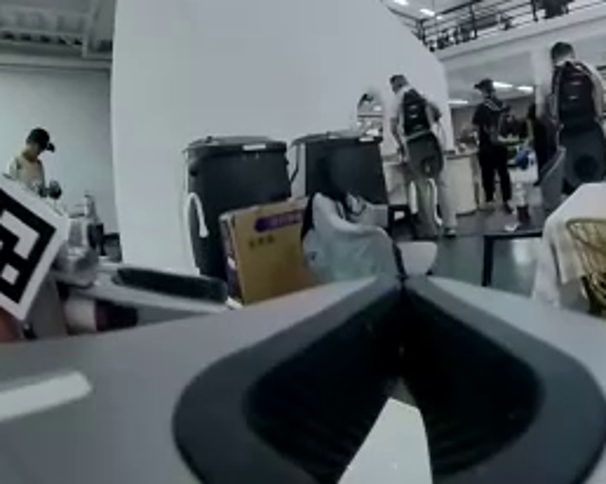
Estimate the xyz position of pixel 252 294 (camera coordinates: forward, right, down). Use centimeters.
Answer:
(185.1, -24.4, 25.7)

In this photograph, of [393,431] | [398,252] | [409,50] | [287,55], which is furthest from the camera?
[409,50]

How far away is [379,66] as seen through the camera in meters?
3.38

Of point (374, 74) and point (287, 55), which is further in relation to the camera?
point (374, 74)

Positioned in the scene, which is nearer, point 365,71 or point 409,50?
point 365,71

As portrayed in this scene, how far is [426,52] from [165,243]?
400.1 centimetres

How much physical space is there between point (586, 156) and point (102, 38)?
178.68 inches

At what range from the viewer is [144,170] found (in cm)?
158.7

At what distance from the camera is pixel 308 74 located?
9.174 ft

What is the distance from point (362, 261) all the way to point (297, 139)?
4.912 feet

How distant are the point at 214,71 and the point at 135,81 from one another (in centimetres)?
90.9

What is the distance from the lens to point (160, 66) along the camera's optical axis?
1.51 meters

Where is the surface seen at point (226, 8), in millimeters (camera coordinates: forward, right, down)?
(2234, -645, -1605)

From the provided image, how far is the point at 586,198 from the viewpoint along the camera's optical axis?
103.4 centimetres

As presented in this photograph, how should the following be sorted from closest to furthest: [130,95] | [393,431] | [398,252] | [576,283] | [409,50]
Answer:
[393,431] < [576,283] < [398,252] < [130,95] < [409,50]

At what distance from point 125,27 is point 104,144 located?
11.539 feet

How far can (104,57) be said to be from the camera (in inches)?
151.37

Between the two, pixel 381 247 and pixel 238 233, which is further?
pixel 238 233

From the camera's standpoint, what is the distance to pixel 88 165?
14.533 feet

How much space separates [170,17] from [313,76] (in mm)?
1605

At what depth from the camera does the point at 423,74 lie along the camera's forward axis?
393.9 cm

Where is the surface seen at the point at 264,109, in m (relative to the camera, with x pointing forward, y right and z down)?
(2.554, -0.318, -0.949)

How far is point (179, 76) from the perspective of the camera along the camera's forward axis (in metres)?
1.56
